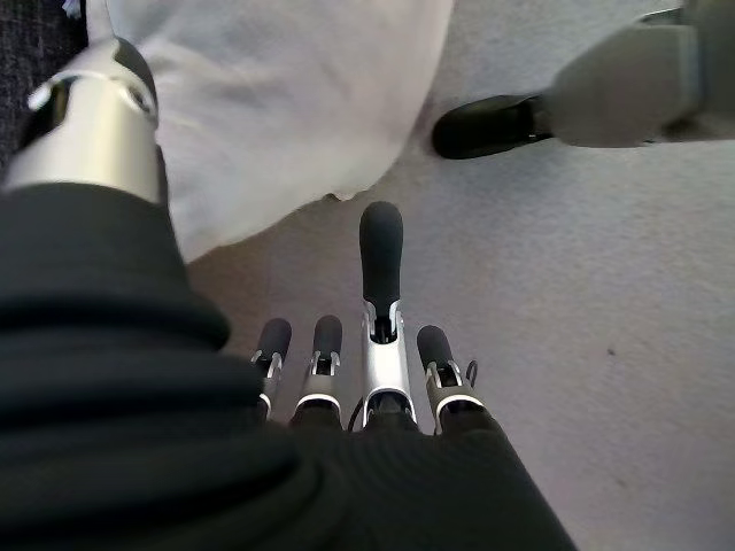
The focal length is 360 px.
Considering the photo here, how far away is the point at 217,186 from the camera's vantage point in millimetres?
227

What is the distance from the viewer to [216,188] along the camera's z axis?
0.746 feet

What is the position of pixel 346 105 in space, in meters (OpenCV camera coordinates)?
(0.003, -0.109, 0.263)

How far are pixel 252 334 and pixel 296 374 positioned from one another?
118 mm

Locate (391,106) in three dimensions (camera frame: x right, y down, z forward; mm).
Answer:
(42, -128, 312)

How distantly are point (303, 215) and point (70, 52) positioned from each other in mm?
402

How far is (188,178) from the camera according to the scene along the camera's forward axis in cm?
21.4

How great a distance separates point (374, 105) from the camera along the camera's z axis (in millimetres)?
290

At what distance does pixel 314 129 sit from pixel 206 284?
48.5 cm

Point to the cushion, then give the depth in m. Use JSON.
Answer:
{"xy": [287, 93], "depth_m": 0.219}

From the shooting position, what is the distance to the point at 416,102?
0.35 m

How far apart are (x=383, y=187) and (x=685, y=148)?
380 mm

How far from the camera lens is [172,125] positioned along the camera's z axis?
0.648 feet

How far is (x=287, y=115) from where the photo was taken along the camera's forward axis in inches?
9.01

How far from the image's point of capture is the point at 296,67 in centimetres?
21.5
